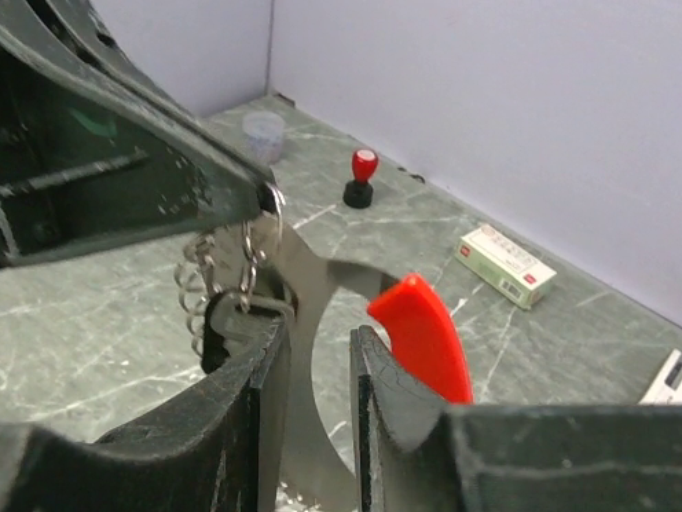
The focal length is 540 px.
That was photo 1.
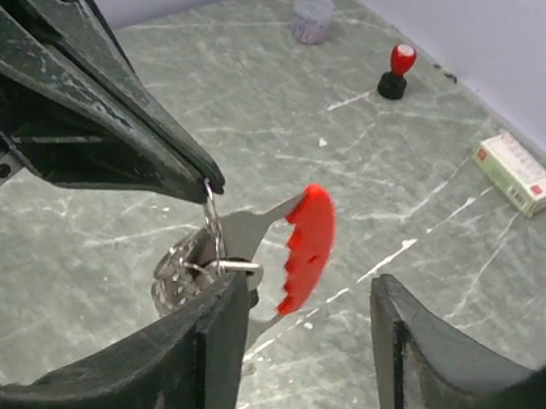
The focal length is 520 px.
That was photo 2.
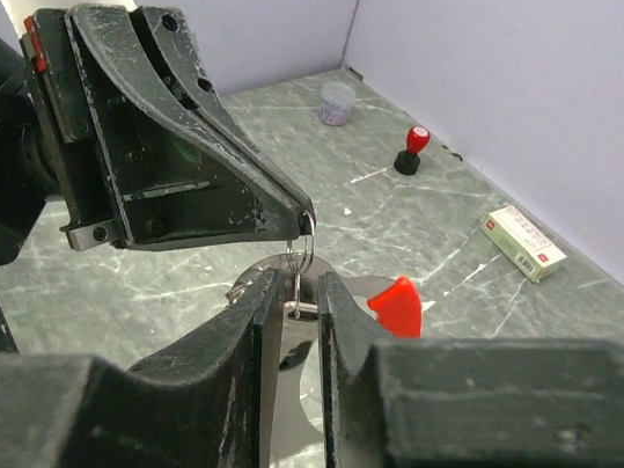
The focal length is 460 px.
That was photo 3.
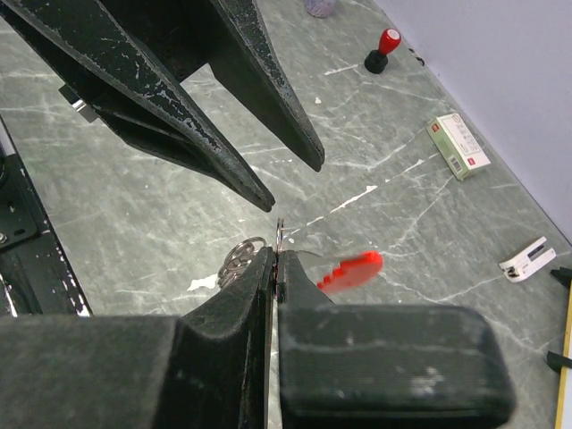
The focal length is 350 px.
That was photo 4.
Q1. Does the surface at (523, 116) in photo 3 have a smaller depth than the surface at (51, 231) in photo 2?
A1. nope

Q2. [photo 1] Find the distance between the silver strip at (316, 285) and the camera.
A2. around 16.5 centimeters

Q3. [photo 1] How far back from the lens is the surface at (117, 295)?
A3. around 57.9 centimeters

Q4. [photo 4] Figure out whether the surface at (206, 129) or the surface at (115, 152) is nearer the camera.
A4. the surface at (206, 129)

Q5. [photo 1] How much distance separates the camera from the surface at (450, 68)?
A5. around 73.8 centimeters

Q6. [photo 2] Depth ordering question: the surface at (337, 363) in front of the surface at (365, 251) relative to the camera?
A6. yep

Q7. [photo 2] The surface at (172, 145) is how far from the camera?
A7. around 17.7 centimeters

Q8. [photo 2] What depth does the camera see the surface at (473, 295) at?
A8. around 56.1 centimeters

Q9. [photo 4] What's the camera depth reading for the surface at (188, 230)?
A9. around 45.9 centimeters

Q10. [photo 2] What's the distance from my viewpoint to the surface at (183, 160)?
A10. around 17.7 centimeters

